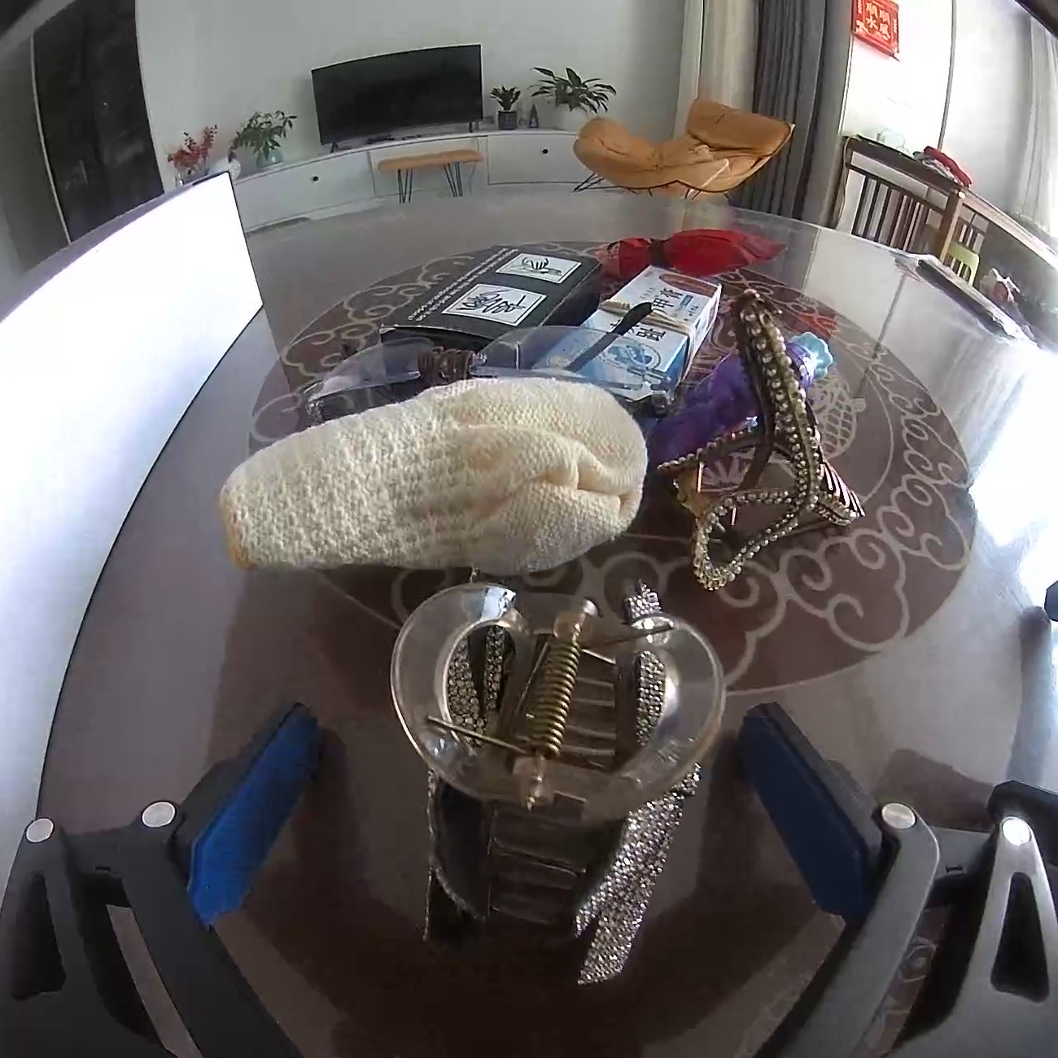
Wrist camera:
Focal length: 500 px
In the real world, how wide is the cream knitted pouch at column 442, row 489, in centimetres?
4.1 cm
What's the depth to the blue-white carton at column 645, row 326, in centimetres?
17.1 cm
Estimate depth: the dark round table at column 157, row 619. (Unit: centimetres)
12.5 cm
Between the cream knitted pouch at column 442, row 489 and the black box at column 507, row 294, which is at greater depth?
the black box
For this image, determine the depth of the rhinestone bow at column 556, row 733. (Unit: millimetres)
71 mm
